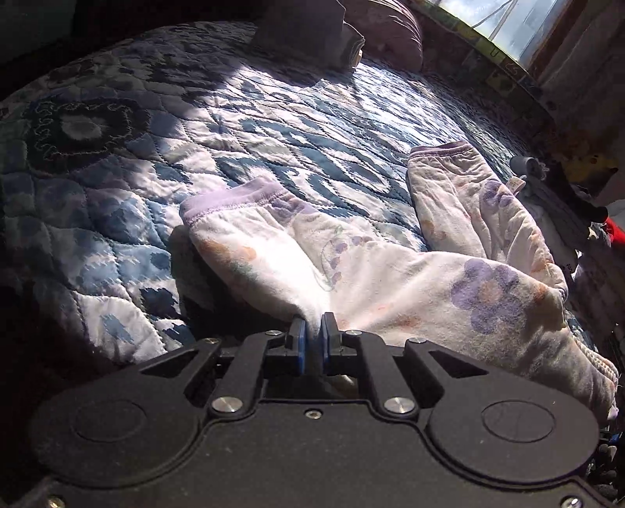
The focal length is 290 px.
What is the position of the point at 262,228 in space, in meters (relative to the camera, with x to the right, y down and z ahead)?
(-0.034, -0.015, 0.192)

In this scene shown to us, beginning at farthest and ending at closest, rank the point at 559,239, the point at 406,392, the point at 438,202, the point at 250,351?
the point at 559,239
the point at 438,202
the point at 250,351
the point at 406,392

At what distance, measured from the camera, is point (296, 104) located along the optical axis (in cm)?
39.1

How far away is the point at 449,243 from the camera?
27.3cm

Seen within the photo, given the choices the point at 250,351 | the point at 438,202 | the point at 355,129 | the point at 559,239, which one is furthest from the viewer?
the point at 559,239

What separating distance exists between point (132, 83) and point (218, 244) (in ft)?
1.01

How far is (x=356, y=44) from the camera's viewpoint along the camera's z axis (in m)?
0.58

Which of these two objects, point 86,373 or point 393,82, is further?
point 393,82

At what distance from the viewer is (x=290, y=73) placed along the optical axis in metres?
0.48

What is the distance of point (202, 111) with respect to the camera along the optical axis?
29.2 cm

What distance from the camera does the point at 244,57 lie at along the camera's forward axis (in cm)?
45.8

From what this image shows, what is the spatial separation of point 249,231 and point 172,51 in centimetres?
45.1

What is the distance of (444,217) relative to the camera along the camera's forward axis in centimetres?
29.1

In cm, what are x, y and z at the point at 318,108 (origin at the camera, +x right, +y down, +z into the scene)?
(0.7, -21.9, 40.9)

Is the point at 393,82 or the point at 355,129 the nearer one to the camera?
the point at 355,129

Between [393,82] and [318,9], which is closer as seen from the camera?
[318,9]

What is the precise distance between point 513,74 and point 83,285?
6.547ft

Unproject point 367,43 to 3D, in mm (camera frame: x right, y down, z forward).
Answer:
(218, -851, 958)

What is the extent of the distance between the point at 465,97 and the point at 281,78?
136.2 centimetres

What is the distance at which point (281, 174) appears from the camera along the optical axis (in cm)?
27.5

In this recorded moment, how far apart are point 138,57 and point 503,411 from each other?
565 millimetres

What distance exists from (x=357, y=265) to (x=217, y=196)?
0.353 feet

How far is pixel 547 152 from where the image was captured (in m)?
1.40
